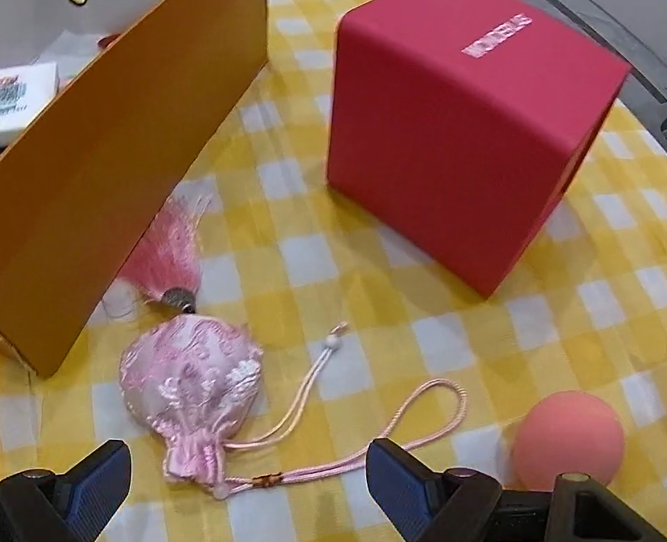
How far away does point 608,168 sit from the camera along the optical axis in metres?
0.342

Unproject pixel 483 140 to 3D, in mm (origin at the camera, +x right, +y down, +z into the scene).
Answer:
(63, -54, 205)

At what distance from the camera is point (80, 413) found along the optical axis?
21.2 cm

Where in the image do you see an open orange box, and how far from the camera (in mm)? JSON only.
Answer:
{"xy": [121, 154], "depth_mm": 228}

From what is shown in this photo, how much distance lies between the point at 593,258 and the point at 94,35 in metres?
0.424

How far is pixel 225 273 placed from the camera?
26.3cm

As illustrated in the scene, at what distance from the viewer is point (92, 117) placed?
196 mm

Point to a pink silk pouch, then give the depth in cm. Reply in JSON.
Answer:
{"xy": [192, 387], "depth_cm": 19.9}

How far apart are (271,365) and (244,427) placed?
0.108ft

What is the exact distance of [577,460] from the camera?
0.616 ft

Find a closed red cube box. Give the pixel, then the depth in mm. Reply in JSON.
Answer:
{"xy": [468, 119], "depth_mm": 203}

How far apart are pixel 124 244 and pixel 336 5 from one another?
311mm

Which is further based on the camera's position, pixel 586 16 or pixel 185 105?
pixel 586 16

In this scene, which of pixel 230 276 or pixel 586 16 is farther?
pixel 586 16

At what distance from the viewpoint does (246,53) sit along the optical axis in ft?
1.085

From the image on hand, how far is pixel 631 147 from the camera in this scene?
361 mm

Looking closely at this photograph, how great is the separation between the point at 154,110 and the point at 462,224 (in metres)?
0.162

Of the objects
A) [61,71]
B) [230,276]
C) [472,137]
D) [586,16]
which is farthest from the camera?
[586,16]

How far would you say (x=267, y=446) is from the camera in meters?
0.214

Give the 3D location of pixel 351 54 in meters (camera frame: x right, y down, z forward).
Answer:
(0.011, -0.097, 0.219)

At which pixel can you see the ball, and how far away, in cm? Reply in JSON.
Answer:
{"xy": [569, 442], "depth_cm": 19.2}
